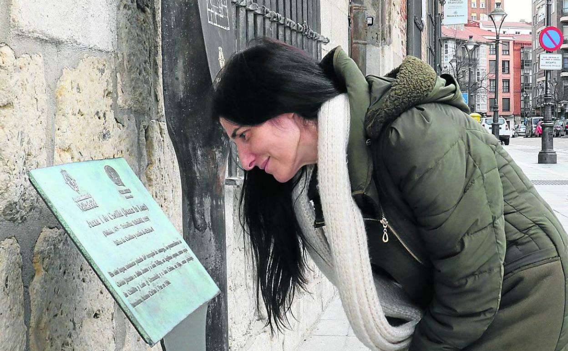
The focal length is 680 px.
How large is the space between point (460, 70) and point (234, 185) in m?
47.4

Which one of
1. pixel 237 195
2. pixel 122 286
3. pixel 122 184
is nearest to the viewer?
pixel 122 286

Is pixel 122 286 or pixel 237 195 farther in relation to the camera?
pixel 237 195

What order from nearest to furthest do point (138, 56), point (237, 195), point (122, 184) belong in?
point (122, 184) < point (138, 56) < point (237, 195)

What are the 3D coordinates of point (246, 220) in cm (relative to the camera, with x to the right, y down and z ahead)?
(-13, 15, 232)

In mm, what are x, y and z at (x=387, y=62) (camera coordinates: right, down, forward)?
(1236, -1356, 8180)

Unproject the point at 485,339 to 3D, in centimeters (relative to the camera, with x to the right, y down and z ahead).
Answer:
(57, 46, 192)

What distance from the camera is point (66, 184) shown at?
1584 mm

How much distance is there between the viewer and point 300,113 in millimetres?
1909

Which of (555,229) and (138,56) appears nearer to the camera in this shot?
(555,229)

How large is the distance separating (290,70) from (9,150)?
2.47 ft

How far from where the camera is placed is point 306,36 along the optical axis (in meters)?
4.32

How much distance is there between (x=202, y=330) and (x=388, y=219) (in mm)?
588

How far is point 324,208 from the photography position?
6.33ft

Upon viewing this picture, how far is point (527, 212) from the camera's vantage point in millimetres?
1880

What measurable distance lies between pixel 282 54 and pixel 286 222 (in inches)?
24.3

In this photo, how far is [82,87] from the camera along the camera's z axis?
2.09 metres

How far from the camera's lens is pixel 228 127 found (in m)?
1.94

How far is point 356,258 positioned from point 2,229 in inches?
36.9

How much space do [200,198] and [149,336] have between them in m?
0.80

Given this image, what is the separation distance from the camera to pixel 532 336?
6.18ft

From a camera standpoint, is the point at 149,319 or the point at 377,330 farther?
the point at 377,330

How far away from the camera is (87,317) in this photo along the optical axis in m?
2.06
